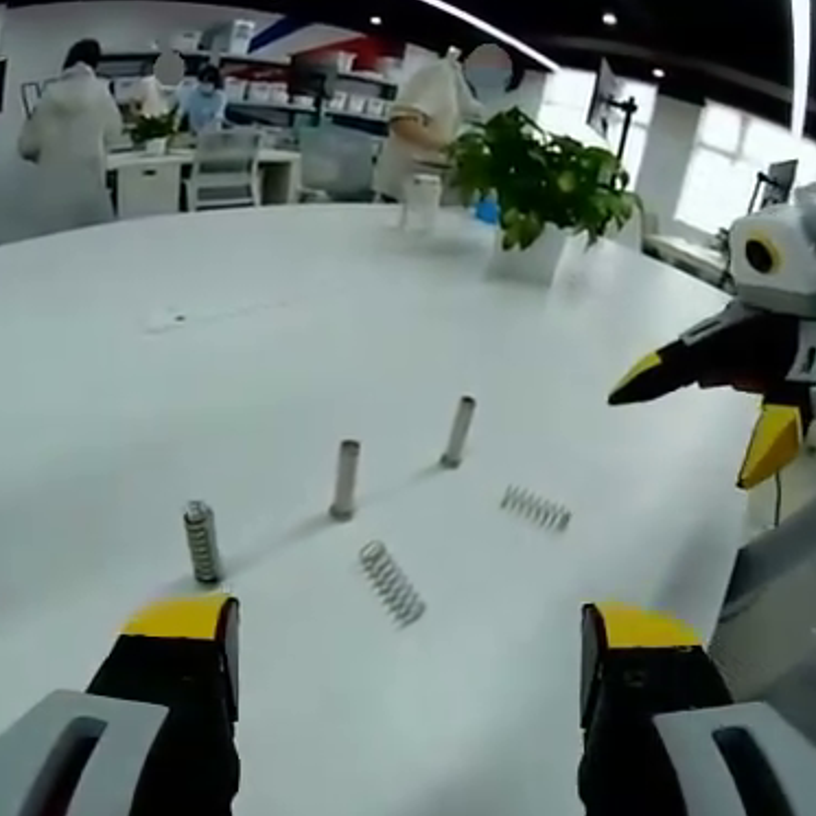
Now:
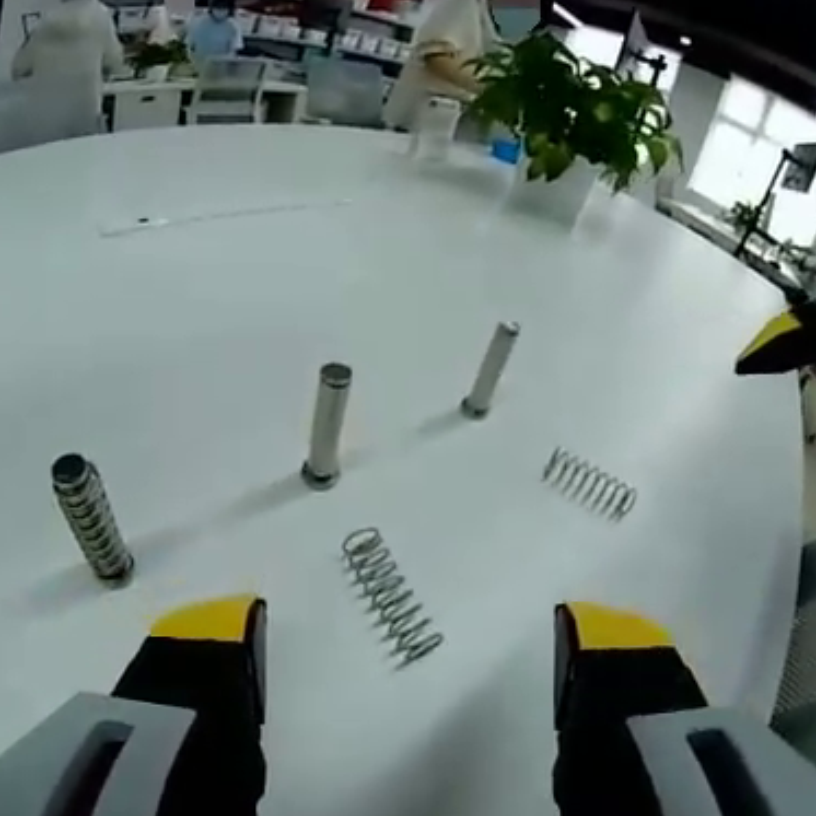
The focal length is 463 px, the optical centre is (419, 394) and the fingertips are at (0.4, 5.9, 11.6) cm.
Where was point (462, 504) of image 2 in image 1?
[441, 526]
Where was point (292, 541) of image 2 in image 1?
[325, 555]
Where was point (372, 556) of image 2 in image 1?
[380, 561]
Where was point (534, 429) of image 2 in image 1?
[498, 472]
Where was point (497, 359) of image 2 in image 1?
[463, 423]
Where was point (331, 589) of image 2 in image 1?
[353, 584]
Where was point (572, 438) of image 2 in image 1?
[524, 476]
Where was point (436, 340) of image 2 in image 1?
[423, 409]
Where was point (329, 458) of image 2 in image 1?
[348, 501]
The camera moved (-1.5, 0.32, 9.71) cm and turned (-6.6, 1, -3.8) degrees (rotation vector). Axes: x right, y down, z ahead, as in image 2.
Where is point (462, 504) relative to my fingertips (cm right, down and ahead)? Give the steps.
Same point in image 1: (441, 526)
Lens distortion: small
With the camera's turn undone = (441, 526) rotated by (6.6, -1, 3.8) degrees = (426, 471)
Disparity in x = 426 - 462 = -36 px
Pixels from centre = 426 - 419 = 7 px
Depth = (focal length * move right - pixels from centre * move ahead) / disparity = (463 * (-1.5) - 7 * 9.71) / (-36) = (-694.5 - 67.97) / (-36) = -762.47 / (-36) = 21.2 cm
Right of the camera = (x - centre x) * depth / focal length = (462 - 419) * 21.2 / 463 = 2.0 cm
Down from the camera = (y - centre y) * depth / focal length = (504 - 394) * 21.2 / 463 = 5.0 cm
From the fingertips = (right, down, depth) - fingertips = (2.0, 5.0, 21.2) - (0.4, 5.9, 11.6) = (1.6, -0.9, 9.6) cm
Between the fingers? no
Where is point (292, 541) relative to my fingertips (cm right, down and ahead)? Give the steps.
Same point in image 1: (325, 555)
Lens distortion: too large to triangulate
Depth by eye ≈ 17.0 cm
Right of the camera ≈ -5.0 cm
Down from the camera ≈ 5.7 cm
From the fingertips = (right, down, depth) - fingertips = (-5.0, 5.7, 17.0) - (0.4, 5.9, 11.6) = (-5.4, -0.2, 5.4) cm
Between the fingers? no
